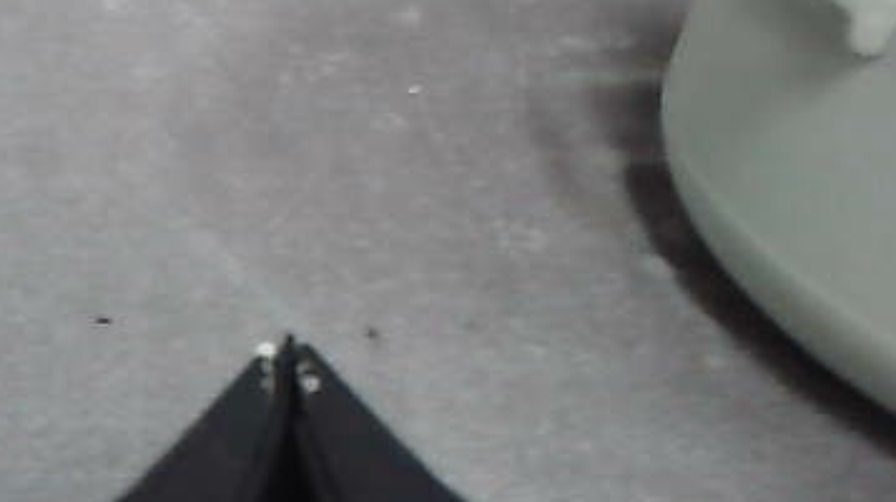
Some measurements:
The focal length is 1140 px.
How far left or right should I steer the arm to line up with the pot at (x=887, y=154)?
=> Right by 13.9 centimeters.
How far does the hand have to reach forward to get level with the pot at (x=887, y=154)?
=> 13.3 centimeters.
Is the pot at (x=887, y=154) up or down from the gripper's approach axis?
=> Down.
